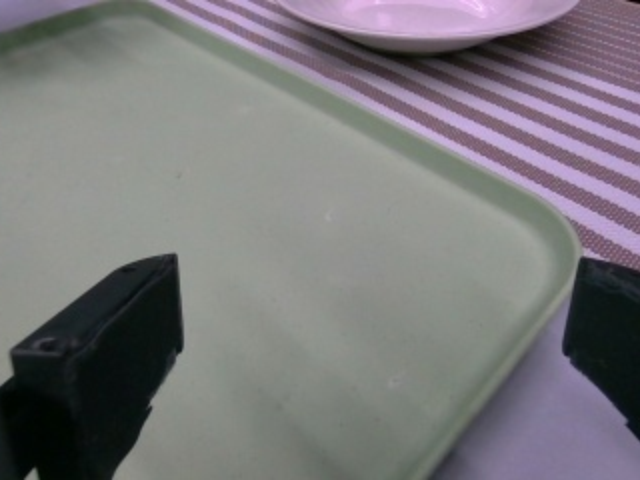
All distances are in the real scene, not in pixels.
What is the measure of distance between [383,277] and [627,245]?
103mm

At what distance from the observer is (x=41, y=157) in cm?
23.1

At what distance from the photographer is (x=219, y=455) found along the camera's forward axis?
129 mm

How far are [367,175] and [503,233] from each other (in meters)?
0.07

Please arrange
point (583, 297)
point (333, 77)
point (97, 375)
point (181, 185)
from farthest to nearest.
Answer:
point (333, 77) > point (181, 185) > point (583, 297) > point (97, 375)

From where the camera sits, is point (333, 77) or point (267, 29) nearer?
point (333, 77)

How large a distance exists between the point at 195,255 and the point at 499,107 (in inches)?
7.26

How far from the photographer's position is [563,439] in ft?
0.42

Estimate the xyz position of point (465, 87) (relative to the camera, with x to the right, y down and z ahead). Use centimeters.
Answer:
(8.7, -9.2, 25.9)

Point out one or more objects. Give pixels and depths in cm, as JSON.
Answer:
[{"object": "tray", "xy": [209, 201], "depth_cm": 20.2}]

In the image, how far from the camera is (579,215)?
18.7cm

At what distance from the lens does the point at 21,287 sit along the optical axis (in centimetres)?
17.5

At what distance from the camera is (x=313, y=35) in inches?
12.25

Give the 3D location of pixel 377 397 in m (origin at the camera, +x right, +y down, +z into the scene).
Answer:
(0.018, 0.050, 0.138)

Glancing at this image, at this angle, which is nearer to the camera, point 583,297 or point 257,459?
point 583,297

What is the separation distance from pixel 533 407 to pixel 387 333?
5.1 cm

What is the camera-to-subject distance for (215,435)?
0.13 m

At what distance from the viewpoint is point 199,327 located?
0.519ft
